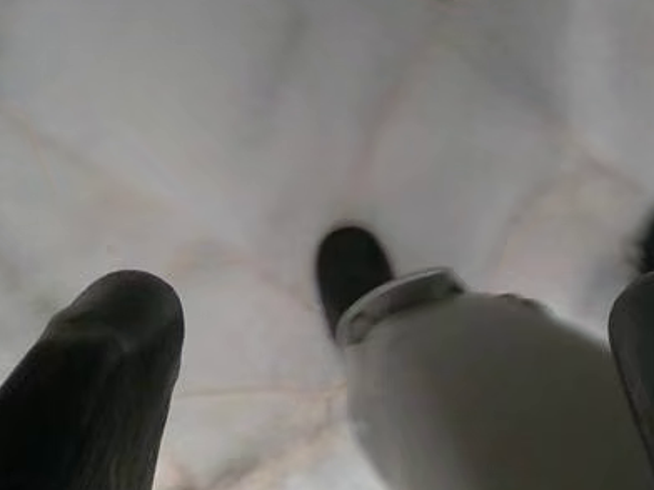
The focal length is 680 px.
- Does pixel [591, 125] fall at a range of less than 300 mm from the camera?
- No
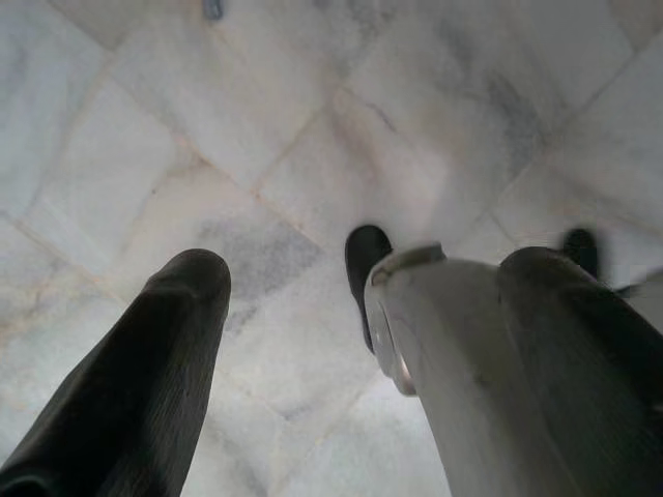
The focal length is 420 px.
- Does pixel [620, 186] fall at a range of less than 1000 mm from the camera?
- Yes
